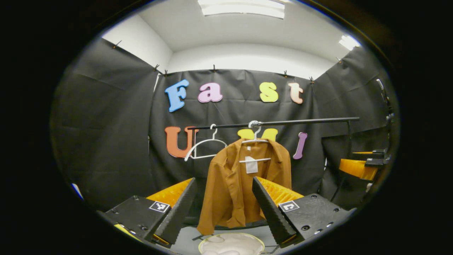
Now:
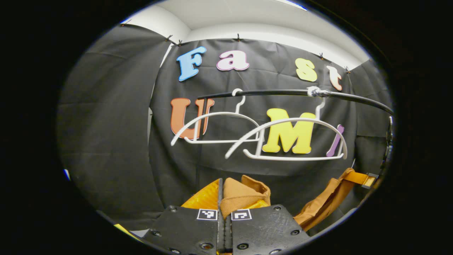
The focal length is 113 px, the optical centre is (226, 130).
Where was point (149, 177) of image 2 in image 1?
[152, 190]
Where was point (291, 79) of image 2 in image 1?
[256, 104]
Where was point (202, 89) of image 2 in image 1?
[188, 118]
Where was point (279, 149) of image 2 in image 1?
hidden
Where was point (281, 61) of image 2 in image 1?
[248, 88]
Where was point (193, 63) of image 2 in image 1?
[179, 96]
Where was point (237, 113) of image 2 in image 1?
[214, 139]
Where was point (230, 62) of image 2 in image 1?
[208, 94]
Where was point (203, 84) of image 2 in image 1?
[188, 114]
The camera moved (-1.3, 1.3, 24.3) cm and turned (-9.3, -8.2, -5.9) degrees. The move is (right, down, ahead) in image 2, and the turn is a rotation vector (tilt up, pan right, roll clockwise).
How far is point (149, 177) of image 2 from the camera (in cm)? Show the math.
Match in image 1: (152, 190)
Lens distortion: too large to triangulate
Depth by eye ~ 64.0 cm
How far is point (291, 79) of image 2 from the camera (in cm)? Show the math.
Match in image 1: (256, 104)
Lens distortion: too large to triangulate
Depth by eye ~ 58.3 cm
